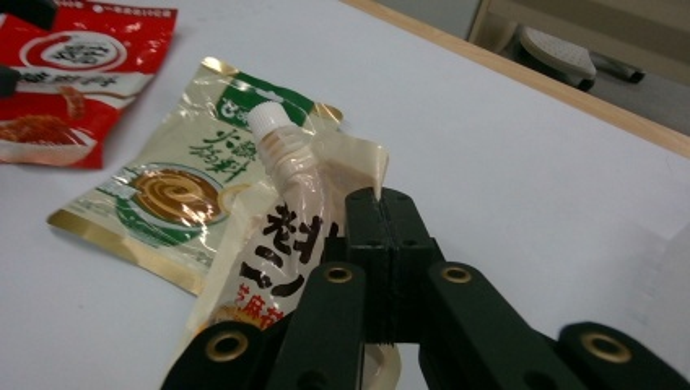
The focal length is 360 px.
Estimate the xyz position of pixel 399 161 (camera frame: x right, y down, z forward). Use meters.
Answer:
(0.044, -0.026, 0.283)

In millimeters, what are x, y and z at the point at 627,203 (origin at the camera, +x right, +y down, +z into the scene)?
(224, 7, 277)

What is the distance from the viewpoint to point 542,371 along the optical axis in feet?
0.158

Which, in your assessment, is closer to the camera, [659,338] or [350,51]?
[659,338]

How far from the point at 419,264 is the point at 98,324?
0.596ft

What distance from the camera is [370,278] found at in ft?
0.267

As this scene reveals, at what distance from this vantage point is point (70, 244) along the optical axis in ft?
0.680

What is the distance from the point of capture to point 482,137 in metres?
0.315

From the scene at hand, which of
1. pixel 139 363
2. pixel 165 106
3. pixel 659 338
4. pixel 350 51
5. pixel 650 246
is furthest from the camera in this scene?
pixel 350 51

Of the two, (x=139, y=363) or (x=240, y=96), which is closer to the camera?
(x=139, y=363)

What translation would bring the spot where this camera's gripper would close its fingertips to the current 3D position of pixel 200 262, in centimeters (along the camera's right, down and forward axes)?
(-9.0, 3.2, 8.7)

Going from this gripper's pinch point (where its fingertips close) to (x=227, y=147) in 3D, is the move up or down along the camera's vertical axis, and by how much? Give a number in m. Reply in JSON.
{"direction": "up", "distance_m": 0.042}

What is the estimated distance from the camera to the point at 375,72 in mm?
371

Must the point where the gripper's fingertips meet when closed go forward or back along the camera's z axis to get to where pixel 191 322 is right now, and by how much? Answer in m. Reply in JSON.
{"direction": "forward", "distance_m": 0.070}

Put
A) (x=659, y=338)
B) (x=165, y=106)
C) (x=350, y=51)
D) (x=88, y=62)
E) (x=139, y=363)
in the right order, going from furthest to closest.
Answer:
(x=350, y=51), (x=88, y=62), (x=165, y=106), (x=659, y=338), (x=139, y=363)

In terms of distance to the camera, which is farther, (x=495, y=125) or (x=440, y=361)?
(x=495, y=125)

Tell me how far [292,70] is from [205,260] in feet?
0.747

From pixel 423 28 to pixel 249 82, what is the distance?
0.317 m

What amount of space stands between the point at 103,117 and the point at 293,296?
0.222 metres

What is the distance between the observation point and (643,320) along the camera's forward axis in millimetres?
211

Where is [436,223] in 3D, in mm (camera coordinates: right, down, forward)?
(64, 20, 245)

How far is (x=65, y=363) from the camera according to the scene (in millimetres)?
167

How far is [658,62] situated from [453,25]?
67.0cm

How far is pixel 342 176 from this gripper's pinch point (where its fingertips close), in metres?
0.032

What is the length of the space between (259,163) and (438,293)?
8.22 inches

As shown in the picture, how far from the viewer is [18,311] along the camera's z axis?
0.180 metres

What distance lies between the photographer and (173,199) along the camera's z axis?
216 millimetres
